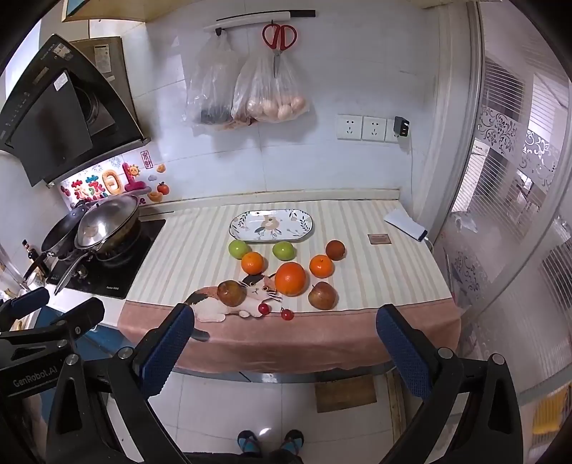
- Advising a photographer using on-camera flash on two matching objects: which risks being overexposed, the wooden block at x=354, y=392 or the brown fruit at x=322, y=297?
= the brown fruit
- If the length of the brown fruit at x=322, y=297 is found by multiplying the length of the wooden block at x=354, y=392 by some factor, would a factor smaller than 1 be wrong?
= no
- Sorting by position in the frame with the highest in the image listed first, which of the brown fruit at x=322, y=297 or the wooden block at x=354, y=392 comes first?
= the brown fruit
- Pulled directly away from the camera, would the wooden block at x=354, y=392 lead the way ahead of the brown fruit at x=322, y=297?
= yes
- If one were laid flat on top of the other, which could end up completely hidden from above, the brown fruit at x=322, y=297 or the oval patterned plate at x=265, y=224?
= the brown fruit
